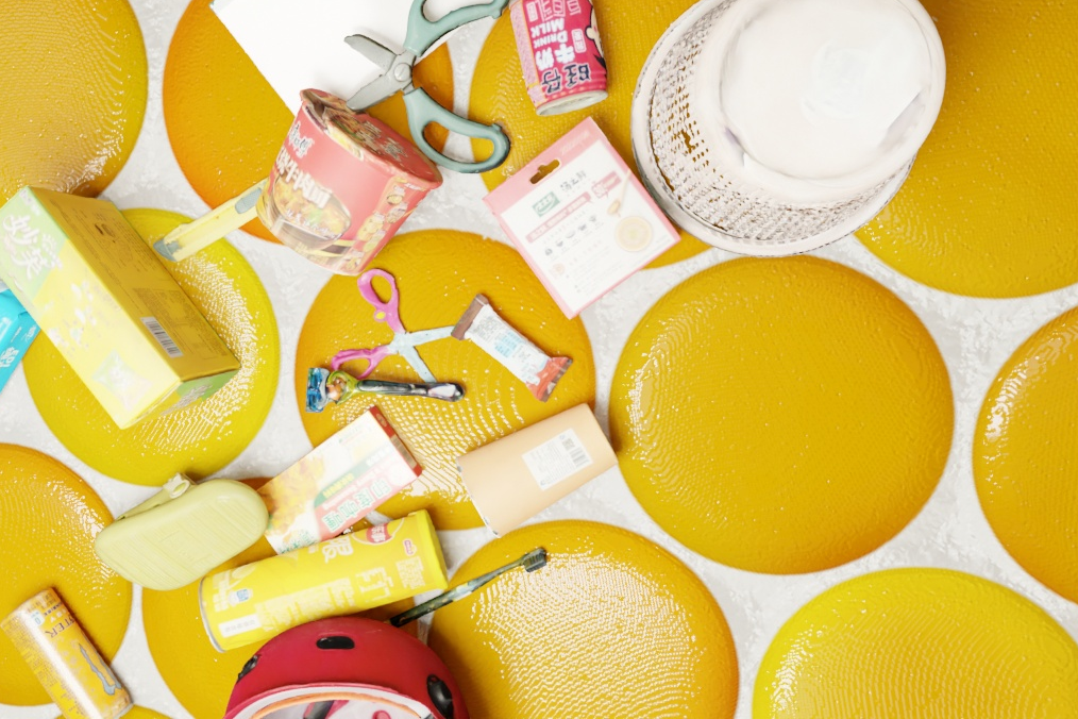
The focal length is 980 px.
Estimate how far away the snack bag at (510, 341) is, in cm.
85.2
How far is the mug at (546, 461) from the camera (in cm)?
83.5
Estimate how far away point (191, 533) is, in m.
0.869
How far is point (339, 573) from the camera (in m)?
0.831
